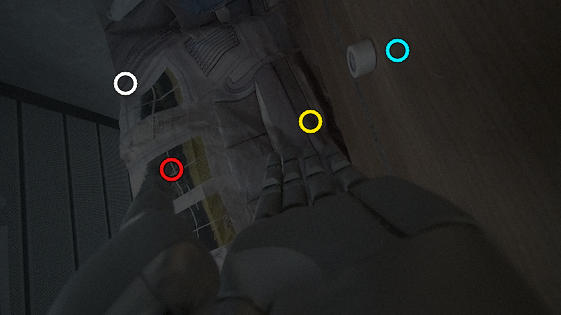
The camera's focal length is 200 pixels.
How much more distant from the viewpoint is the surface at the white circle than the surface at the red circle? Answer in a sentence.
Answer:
The surface at the white circle sits deeper in the scene than the surface at the red circle, by 0.180 m.
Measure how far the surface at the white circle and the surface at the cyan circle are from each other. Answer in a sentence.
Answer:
Going straight from the surface at the white circle to the surface at the cyan circle covers 0.998 m.
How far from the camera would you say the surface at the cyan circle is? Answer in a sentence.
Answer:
Seen from the camera, the surface at the cyan circle lies at a depth of 0.212 m.
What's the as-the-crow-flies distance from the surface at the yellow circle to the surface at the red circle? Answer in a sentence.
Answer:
The actual distance between the surface at the yellow circle and the surface at the red circle is close to 0.473 m.
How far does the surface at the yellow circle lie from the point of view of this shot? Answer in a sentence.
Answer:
Relative to the camera, the surface at the yellow circle sits at a depth of 0.620 m.
